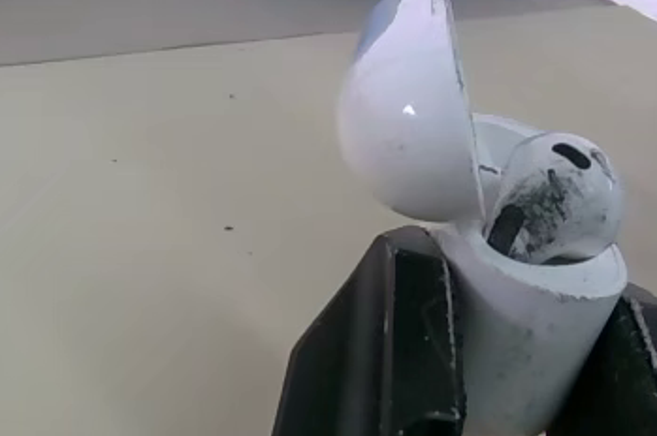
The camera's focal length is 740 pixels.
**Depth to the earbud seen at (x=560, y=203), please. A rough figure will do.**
0.07m

